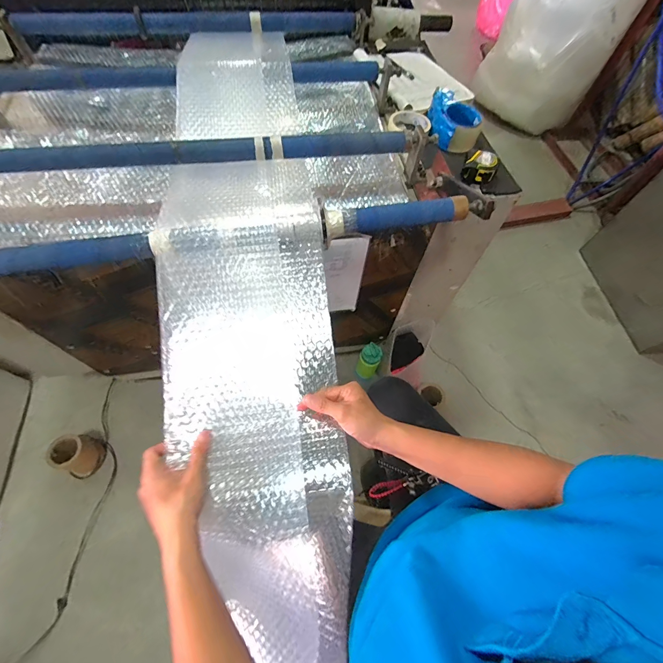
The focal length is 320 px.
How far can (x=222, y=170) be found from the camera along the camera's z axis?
21.95 inches

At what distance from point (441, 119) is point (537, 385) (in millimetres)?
1096

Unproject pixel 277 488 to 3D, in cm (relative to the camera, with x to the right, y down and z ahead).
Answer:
(-6.6, 19.3, 39.8)

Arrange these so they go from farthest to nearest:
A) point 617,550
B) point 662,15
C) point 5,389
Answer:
1. point 662,15
2. point 5,389
3. point 617,550

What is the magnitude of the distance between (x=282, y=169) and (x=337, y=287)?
0.312 metres

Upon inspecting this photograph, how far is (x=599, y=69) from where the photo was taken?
6.165 ft

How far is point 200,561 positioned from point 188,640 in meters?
0.060

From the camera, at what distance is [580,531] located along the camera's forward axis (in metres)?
0.223

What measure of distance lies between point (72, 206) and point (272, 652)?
0.776m

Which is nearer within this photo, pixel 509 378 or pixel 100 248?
pixel 100 248

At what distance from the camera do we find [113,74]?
32.41 inches

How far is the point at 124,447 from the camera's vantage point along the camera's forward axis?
1.137 metres

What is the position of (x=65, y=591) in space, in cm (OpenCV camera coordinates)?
(-76.0, 74.3, 92.2)

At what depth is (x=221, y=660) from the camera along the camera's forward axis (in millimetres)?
296

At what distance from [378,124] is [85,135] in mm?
634

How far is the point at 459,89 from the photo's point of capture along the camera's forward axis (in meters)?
0.826

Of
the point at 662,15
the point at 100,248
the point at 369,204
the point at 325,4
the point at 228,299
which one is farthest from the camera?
the point at 662,15

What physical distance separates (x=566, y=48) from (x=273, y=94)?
2042 mm

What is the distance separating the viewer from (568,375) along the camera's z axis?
135.0 cm

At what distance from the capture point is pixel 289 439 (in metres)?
0.418

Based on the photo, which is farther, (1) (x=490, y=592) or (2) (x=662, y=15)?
(2) (x=662, y=15)

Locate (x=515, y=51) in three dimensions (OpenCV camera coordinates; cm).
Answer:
(101.7, -154.7, 178.4)

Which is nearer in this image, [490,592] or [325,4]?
[490,592]
